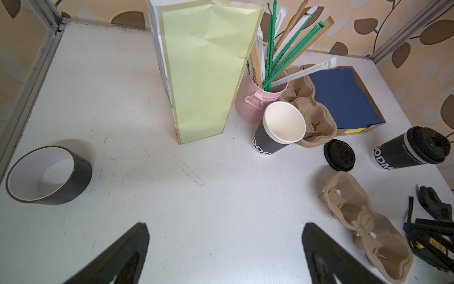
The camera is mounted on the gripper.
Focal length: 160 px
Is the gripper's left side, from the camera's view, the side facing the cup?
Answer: no
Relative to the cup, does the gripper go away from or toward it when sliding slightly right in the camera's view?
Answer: toward
